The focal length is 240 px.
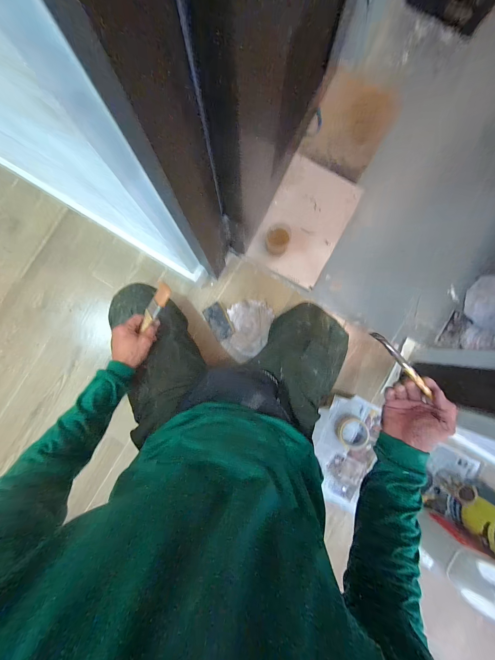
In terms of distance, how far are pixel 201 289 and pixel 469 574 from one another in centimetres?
102.3

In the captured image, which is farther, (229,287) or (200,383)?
(229,287)

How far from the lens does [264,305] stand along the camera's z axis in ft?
2.495

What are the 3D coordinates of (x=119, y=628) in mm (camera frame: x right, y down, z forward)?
(-147, 344, 273)

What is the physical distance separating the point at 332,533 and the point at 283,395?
0.580 metres

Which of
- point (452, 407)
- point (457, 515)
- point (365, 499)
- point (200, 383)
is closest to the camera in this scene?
point (452, 407)

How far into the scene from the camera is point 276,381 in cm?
51.6

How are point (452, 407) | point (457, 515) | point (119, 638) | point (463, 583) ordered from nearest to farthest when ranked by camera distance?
point (119, 638), point (452, 407), point (463, 583), point (457, 515)

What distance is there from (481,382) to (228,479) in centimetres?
70.7

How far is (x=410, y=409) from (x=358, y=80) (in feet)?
3.529

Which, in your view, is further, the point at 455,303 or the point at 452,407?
the point at 455,303

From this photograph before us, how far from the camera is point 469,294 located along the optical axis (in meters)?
0.793

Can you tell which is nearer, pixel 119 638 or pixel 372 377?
pixel 119 638

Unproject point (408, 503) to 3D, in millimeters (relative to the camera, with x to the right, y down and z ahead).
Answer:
(239, 258, 353)

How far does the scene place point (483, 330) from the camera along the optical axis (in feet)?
2.561

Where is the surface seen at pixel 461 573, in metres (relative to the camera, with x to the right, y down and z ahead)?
(0.523, 0.593, 0.579)

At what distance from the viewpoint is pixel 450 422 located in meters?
0.353

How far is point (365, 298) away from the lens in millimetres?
825

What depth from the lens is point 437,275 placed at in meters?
0.802

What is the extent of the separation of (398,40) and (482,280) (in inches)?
34.02

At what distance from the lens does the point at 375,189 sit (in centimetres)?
79.7

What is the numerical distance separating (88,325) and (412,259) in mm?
1110

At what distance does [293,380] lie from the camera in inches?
20.30
